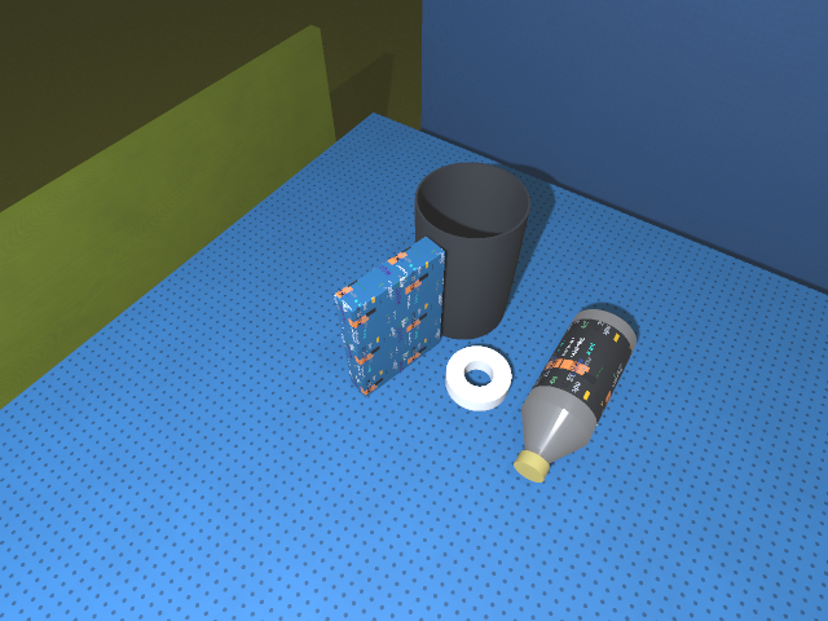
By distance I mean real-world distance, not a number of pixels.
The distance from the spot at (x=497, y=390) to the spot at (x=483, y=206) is 7.9 inches.
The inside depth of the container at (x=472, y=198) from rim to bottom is 6.3 inches.
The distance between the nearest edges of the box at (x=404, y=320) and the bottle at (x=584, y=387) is 4.7 inches.
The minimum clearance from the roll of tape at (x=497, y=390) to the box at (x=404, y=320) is 1.2 inches.
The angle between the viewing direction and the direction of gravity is 37°.
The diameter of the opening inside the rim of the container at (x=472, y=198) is 4.2 inches.
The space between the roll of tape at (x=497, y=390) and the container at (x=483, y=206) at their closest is 0.8 inches.
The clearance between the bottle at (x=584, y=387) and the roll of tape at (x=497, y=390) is 1.0 inches.
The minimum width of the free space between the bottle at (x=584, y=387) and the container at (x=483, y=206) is 2.9 inches.
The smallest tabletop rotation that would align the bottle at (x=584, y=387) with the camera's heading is 34°.
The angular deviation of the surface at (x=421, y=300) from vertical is 0°.
